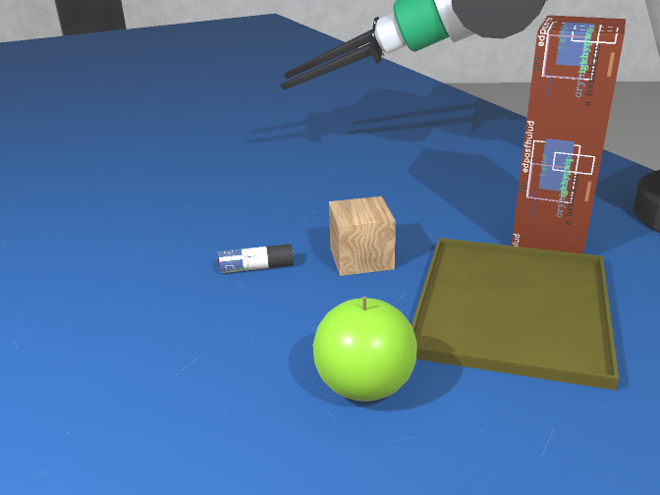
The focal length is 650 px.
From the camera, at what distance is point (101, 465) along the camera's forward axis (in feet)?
1.404

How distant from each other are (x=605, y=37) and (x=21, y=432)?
1.755 feet

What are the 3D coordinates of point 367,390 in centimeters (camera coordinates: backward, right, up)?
(-43.9, 2.6, -9.6)

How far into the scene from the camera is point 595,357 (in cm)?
49.7

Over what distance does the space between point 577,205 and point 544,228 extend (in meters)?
0.038

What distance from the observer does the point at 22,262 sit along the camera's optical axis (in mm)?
660

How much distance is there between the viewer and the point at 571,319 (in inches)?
21.30

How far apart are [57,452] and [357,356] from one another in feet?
0.686

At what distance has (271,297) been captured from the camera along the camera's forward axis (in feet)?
1.941

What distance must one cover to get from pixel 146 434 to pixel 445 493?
0.669ft

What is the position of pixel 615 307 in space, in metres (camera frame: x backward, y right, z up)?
(-0.559, 0.248, -0.052)

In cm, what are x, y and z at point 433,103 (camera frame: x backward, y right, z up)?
(-107.6, 17.2, 23.8)

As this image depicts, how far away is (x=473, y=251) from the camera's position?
2.112 feet

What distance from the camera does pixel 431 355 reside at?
1.648 feet

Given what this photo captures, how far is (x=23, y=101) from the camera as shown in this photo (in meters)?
1.146

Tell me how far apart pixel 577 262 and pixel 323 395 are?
0.297 meters

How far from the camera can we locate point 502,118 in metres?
1.002
